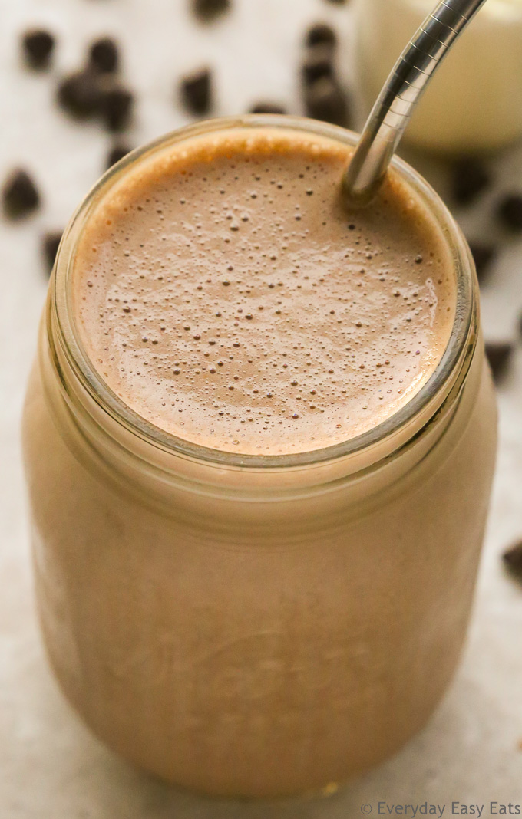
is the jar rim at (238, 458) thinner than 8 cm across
Yes.
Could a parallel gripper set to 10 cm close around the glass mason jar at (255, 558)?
Yes.
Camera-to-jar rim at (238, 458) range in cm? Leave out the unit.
24.7
